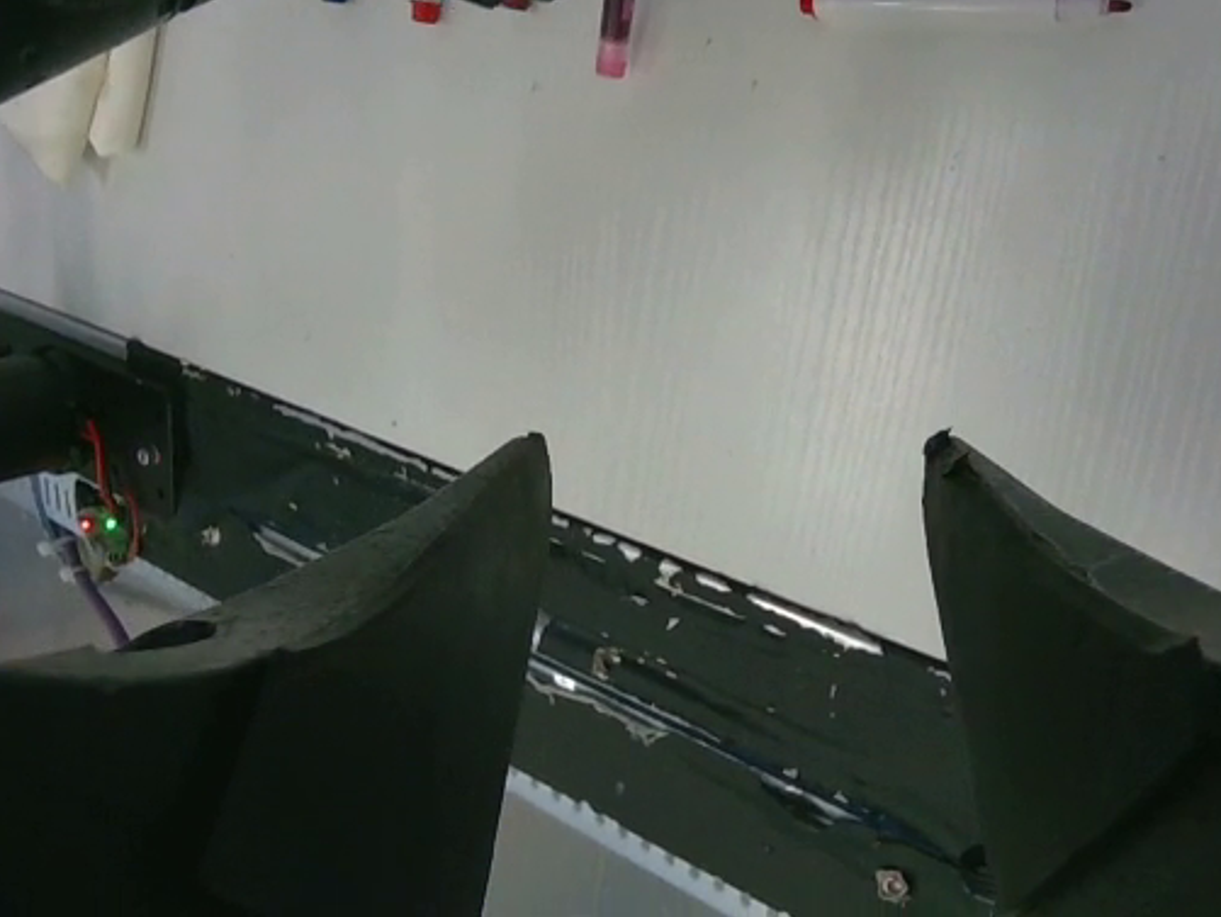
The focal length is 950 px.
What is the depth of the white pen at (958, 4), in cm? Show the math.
Real size ≈ 8.6 cm
Edges: (801, 4), (1129, 4)
Size in pixels = 1129 - 801 = 328 px
Distance = focal length * real size / size in pixels = 950 * 8.6 / 328 = 24.9 cm
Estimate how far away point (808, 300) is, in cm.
28.8
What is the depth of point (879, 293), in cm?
27.7
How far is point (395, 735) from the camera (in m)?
0.08
